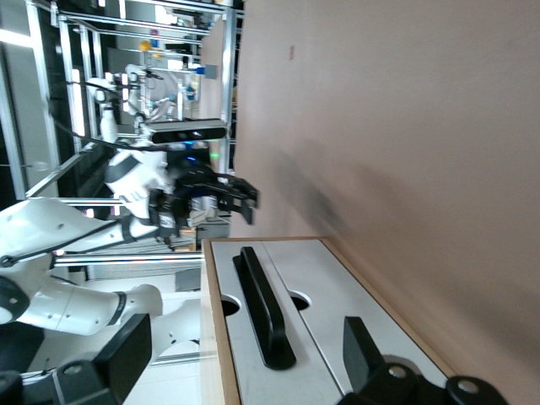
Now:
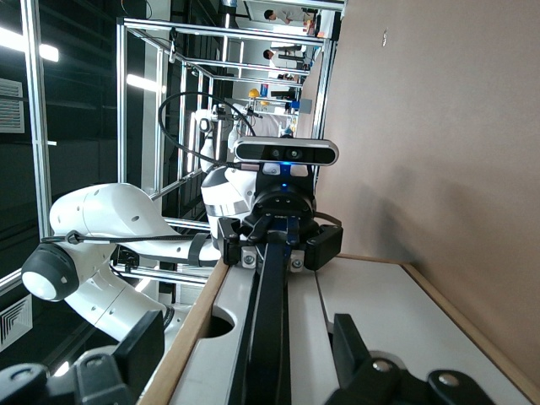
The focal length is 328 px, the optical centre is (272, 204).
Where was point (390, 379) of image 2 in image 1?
on the gripper
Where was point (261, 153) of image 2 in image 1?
moved
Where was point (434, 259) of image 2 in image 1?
[339, 237]
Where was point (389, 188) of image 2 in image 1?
[305, 182]
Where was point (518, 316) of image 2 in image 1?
[381, 271]
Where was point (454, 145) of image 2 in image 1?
[347, 166]
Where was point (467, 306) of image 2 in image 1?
[358, 266]
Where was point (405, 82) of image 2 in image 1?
[312, 103]
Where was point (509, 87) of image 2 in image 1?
[374, 143]
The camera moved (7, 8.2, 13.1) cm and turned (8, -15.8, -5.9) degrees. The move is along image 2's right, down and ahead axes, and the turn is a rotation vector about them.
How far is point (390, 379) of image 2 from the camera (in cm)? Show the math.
In image 1: it moves with the camera, so can't triangulate
Depth by eye ≈ 10.1 cm
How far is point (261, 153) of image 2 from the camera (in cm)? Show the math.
In image 1: it moved, so can't triangulate
Depth by eye ≈ 30.9 cm
